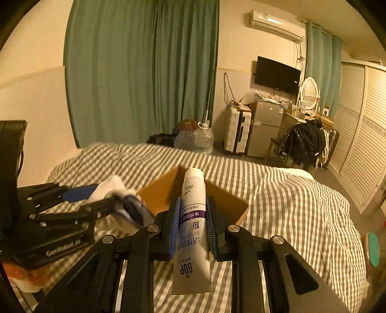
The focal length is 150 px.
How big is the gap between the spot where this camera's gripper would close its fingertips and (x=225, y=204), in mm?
233

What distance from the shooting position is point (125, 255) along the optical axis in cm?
6.1

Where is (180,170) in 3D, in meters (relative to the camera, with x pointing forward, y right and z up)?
(0.409, -0.033, -0.024)

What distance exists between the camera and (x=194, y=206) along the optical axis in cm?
11.1

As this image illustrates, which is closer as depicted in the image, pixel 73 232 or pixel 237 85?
pixel 73 232

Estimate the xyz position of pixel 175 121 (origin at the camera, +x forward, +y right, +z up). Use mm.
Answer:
(2354, -285, 656)

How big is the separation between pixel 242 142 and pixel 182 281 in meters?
1.949

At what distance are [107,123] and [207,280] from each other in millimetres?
1373

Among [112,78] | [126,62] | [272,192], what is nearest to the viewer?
[272,192]

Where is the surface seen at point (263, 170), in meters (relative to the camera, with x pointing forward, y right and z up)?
(0.518, 0.266, -0.031)

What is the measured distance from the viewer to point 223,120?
7.105 feet

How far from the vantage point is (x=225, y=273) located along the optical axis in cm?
24.6

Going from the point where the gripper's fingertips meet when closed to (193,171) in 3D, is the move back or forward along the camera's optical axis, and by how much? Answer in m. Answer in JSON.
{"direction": "forward", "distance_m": 0.022}

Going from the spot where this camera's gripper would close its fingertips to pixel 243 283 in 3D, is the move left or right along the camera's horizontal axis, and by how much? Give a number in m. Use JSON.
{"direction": "right", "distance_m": 0.019}

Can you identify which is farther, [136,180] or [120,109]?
[120,109]

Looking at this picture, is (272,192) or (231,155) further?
(231,155)

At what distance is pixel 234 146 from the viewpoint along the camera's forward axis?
1.922 meters

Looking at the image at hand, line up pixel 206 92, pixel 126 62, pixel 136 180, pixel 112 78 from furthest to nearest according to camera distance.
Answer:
pixel 206 92, pixel 126 62, pixel 112 78, pixel 136 180

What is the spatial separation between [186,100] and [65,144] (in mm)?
1865

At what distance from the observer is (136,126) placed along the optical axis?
1701mm

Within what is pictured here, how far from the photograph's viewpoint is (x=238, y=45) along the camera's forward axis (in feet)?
5.113

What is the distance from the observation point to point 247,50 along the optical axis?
1.559m

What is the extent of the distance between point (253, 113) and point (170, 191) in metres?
1.695

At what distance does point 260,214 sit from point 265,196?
2.50 inches

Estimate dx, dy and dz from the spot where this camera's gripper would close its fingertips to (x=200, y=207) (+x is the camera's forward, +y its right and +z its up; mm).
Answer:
(-19, 4, 2)

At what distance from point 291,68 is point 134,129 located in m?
2.371

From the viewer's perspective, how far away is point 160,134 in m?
2.354
